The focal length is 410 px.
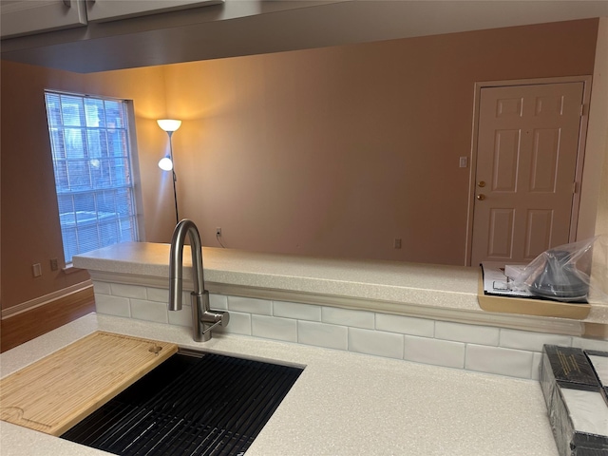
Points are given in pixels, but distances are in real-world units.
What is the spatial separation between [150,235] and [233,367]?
4335 millimetres

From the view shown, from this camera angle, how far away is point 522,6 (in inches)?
29.6

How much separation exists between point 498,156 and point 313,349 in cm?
354

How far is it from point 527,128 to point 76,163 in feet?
14.5

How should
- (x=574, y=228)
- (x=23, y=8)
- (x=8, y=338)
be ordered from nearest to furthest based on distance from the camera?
(x=23, y=8) → (x=8, y=338) → (x=574, y=228)

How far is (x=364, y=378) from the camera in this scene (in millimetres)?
938

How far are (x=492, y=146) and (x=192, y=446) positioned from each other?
3.92 m

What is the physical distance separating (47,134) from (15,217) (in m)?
0.81

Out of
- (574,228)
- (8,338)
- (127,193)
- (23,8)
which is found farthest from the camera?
(127,193)

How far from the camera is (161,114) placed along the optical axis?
5.16m

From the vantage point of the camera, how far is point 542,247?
3975 millimetres

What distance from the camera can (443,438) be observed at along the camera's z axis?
0.74 meters

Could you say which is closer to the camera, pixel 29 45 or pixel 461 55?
pixel 29 45

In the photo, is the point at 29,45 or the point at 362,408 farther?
the point at 29,45

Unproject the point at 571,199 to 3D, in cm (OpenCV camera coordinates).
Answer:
(248, -27, 379)

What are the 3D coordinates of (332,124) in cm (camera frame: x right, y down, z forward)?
(31, -112, 445)

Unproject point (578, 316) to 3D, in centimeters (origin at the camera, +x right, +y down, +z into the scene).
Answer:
(56, 18, 83)

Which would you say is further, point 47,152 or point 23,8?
point 47,152

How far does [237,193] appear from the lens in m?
5.07

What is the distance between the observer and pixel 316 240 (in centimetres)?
477

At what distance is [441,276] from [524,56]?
3.58m

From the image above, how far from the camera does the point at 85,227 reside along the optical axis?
4.29 meters

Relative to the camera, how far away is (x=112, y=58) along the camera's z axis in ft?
3.95
